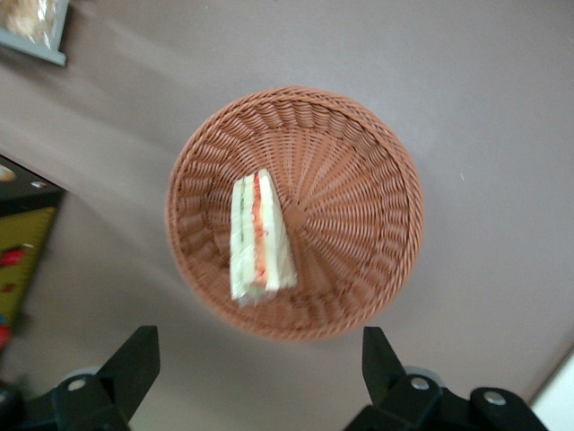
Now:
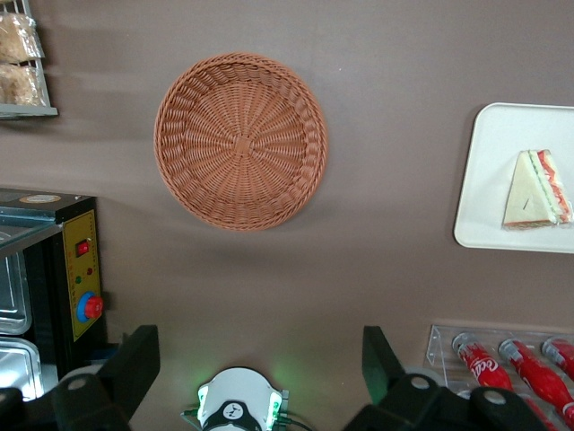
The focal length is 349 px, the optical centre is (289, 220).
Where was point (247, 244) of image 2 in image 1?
[237, 336]
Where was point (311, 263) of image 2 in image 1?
[308, 394]
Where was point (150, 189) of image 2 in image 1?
[142, 213]
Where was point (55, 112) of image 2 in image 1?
[62, 62]
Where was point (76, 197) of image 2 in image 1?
[37, 183]
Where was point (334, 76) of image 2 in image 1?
[451, 183]
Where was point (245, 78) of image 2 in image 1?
[336, 134]
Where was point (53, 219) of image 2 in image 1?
out of view
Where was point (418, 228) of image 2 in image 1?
hidden
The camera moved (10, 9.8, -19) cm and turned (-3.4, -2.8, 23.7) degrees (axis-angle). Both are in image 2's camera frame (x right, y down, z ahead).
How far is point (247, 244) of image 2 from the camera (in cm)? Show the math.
In image 1: (237, 336)
Lens distortion: small
Corrected for the turn = (237, 336) rotated by (3.4, 2.8, -23.7) degrees = (300, 321)
Parallax in y = 321 - 244 = 77 px
Pixels from centre = 321 - 220 = 101 px
Depth = (focal length * move down - pixels from centre * move ahead) / parallax = (349 * 9.8 - 101 * (-19)) / 77 = (3420.2 - (-1919)) / 77 = 5339.2 / 77 = 69.3 cm
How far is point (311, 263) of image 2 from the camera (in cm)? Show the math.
In image 1: (308, 394)
Lens distortion: small
Corrected for the turn = (308, 394) rotated by (3.4, 2.8, -23.7) degrees = (387, 346)
Parallax in y = 346 - 263 = 83 px
Pixels from centre = 346 - 220 = 126 px
Depth = (focal length * move down - pixels from centre * move ahead) / parallax = (349 * 9.8 - 126 * (-19)) / 83 = (3420.2 - (-2394)) / 83 = 5814.2 / 83 = 70.1 cm
